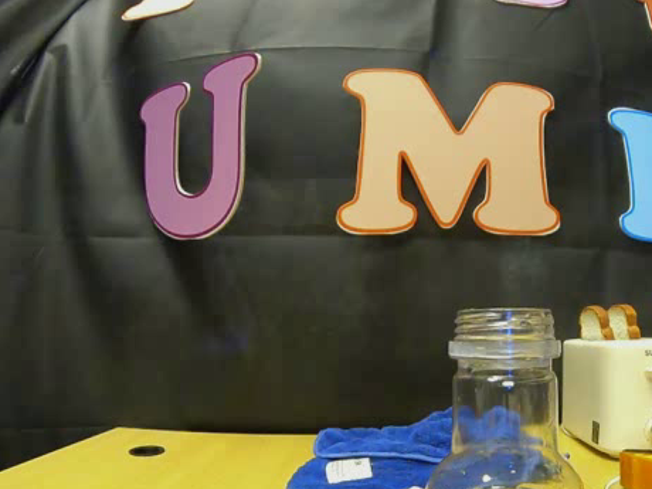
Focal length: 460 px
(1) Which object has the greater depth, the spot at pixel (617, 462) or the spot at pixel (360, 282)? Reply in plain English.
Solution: It's the spot at pixel (360, 282).
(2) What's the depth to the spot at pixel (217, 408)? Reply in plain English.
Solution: About 65.5 cm.
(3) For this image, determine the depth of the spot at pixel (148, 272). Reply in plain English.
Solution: Approximately 71.4 cm.
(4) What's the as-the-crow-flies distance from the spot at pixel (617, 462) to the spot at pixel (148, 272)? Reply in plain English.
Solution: About 73.8 cm apart.
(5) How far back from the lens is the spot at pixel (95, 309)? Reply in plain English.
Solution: It's 72.4 cm away.
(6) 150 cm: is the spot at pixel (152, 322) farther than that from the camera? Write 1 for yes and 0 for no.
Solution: 0
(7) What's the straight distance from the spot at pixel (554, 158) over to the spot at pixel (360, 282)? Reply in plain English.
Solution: Around 37.5 cm, point to point.
